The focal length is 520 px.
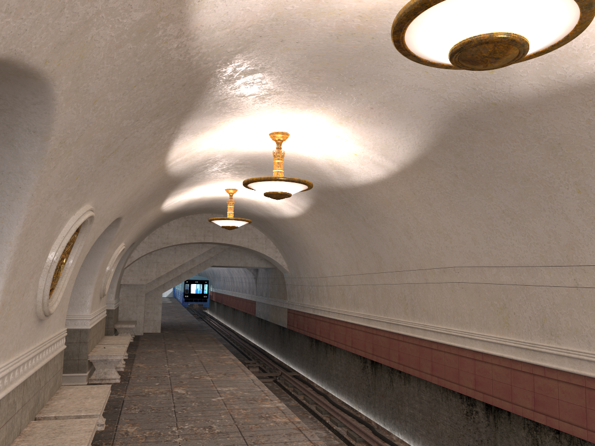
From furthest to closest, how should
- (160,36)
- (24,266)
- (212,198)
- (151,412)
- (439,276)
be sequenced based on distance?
(212,198)
(439,276)
(151,412)
(24,266)
(160,36)

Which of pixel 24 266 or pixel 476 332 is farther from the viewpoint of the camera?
pixel 476 332

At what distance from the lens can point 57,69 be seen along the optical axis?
2532 mm

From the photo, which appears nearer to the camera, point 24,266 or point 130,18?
point 130,18

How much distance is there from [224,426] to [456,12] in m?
5.87

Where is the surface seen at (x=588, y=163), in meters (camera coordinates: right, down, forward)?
(2.69, -0.55, 4.76)

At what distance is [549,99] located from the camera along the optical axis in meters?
4.52

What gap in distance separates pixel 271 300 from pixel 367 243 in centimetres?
1048

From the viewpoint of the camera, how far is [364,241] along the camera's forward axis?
10407mm

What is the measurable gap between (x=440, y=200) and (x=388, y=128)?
144 cm

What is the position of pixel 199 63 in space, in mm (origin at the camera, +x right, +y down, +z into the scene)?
(-781, -1265, 4086)

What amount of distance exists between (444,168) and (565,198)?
1.61 meters

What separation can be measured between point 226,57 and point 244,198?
29.6 ft

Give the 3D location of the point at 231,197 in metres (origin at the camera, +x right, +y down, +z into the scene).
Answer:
(-1.54, -0.59, 12.01)

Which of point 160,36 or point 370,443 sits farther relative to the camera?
point 370,443

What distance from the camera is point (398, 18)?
8.62 feet

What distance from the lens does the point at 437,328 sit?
8.38 m

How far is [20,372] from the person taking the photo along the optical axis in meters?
4.46

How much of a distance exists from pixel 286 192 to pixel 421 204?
2.05m

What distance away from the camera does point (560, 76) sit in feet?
13.9

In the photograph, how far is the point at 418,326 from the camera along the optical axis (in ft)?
29.6

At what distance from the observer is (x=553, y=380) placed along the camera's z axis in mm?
5957

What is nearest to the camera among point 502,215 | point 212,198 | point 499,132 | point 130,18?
point 130,18
